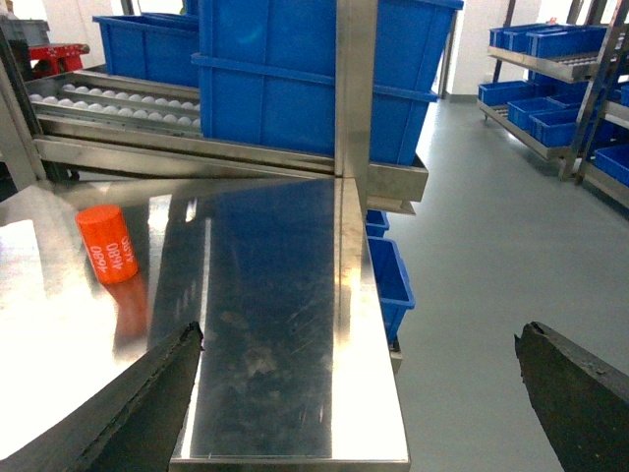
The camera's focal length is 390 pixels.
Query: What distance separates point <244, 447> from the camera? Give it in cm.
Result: 28.9 cm.
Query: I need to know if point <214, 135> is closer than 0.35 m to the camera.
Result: No.
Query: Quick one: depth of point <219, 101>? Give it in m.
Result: 0.793 m.
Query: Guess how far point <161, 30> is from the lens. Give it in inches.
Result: 44.3 in.
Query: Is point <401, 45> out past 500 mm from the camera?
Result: Yes.
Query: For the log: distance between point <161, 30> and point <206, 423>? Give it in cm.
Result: 117.6 cm.
